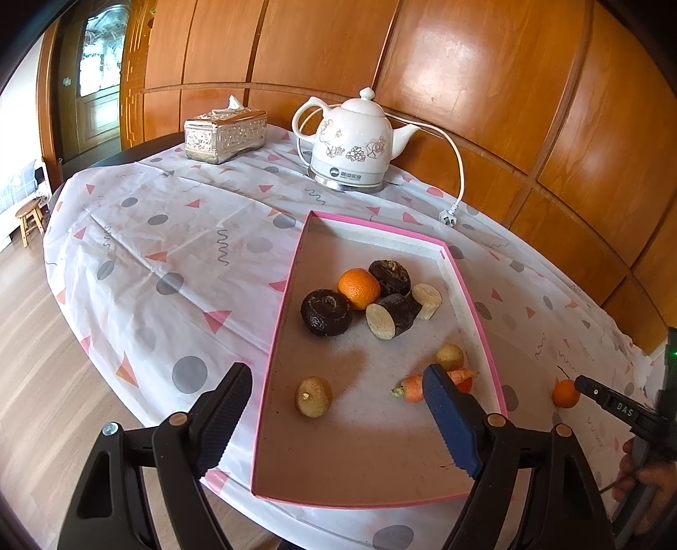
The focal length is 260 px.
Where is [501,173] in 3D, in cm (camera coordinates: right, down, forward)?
(34.4, -25.3, 41.6)

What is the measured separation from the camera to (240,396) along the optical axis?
3.84 inches

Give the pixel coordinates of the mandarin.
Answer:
(565, 392)

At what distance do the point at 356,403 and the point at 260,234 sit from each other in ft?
0.733

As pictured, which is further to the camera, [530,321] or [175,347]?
[530,321]

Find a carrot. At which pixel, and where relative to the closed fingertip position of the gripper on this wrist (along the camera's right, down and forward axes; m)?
[413, 387], offset (0.057, 0.034, 0.047)

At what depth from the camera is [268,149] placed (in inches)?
20.64

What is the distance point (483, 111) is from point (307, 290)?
493mm

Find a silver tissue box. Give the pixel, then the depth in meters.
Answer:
(225, 133), 0.413 meters

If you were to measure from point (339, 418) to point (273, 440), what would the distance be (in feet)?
0.164

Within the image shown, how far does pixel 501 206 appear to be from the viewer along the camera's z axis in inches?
17.95

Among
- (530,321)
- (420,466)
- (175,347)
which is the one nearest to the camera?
(420,466)

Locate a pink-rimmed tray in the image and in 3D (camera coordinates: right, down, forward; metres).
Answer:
(290, 279), at (-0.039, -0.013, 0.221)

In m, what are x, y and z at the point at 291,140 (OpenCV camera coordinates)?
(-0.114, -0.397, 0.576)

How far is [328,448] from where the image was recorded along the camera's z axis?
0.153 metres

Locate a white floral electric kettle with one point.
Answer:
(349, 144)

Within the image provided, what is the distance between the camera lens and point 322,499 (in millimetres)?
127

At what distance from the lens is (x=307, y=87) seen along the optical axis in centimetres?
48.7

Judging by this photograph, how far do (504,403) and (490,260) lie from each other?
0.906ft

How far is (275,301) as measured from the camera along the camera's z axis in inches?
9.24

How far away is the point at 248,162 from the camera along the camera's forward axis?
45.9 centimetres

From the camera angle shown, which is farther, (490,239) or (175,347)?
(490,239)
